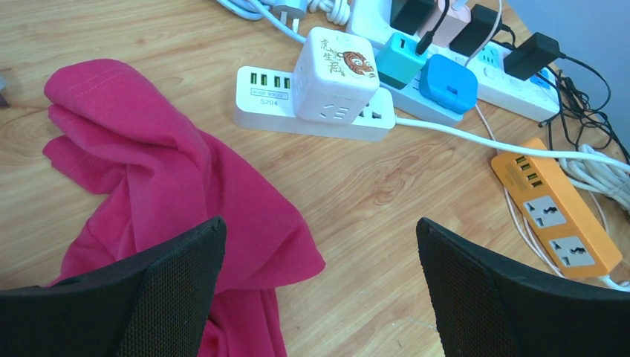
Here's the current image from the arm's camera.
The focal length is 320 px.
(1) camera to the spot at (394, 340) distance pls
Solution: Around 284 millimetres.
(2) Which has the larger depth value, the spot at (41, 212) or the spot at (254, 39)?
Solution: The spot at (254, 39).
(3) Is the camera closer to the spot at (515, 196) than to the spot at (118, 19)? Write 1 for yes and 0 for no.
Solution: 0
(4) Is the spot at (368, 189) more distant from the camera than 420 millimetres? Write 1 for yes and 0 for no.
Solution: 0
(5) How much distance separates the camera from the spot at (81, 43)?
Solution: Around 286 millimetres.
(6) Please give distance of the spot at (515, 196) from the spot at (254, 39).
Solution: Around 346 millimetres.
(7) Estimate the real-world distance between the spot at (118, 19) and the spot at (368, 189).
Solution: Around 294 millimetres.
